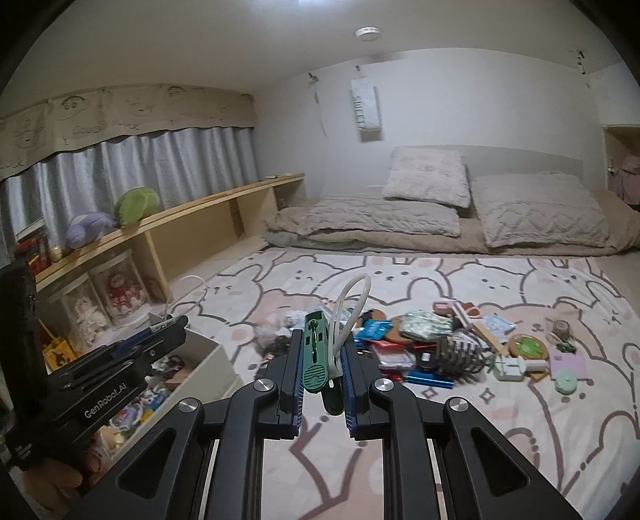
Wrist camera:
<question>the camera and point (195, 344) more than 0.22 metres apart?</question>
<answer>yes</answer>
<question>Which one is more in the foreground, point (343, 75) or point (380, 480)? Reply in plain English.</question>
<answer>Point (380, 480) sits closer.</answer>
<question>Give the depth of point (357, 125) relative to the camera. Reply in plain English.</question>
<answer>About 1.158 metres from the camera.</answer>
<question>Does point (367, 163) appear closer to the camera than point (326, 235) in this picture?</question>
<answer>no</answer>
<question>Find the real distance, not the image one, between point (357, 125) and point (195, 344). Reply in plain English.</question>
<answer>They're about 1.285 metres apart.</answer>
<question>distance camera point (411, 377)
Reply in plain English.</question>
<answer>Maybe 0.375 metres.</answer>
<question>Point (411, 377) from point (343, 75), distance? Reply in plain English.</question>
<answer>Estimated: 1.439 metres.</answer>
